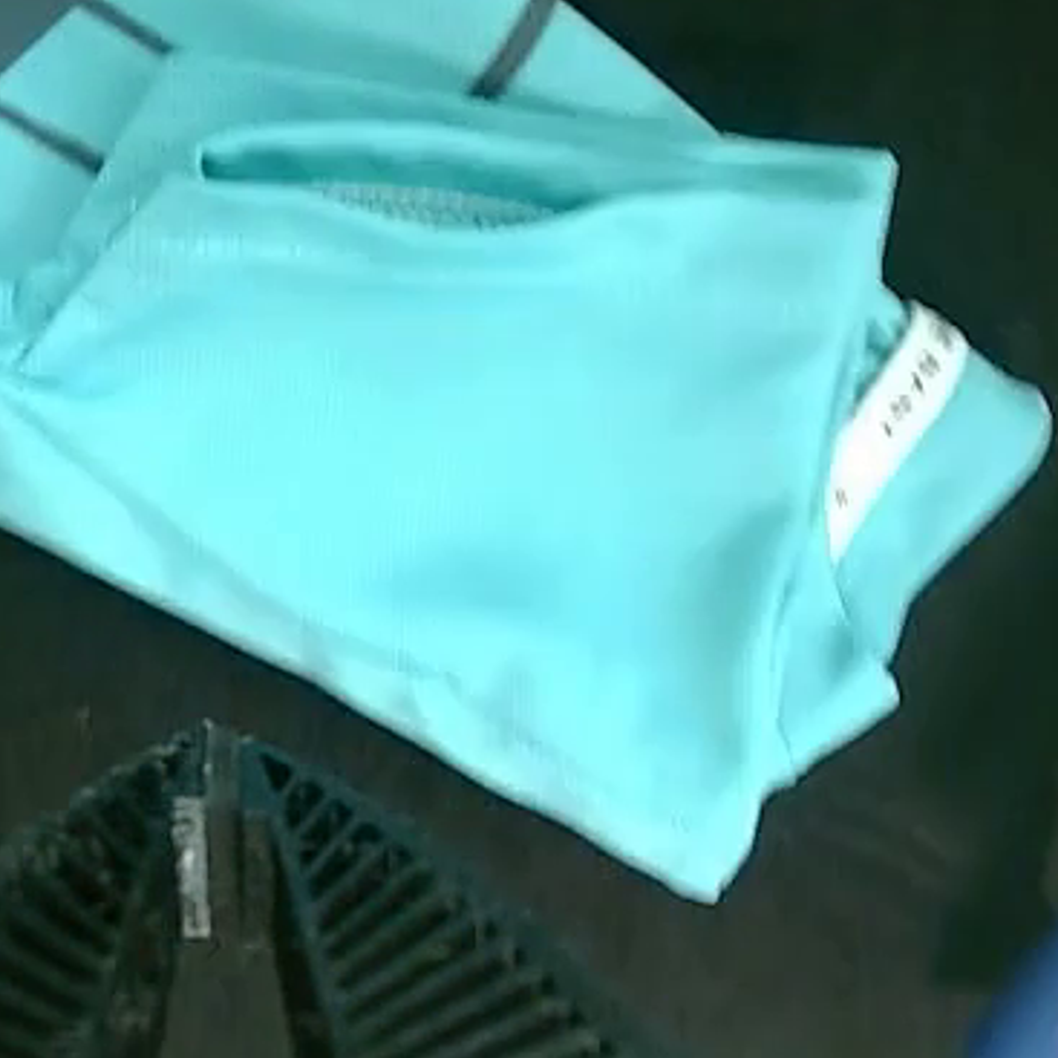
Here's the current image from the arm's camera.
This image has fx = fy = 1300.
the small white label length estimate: 39 millimeters
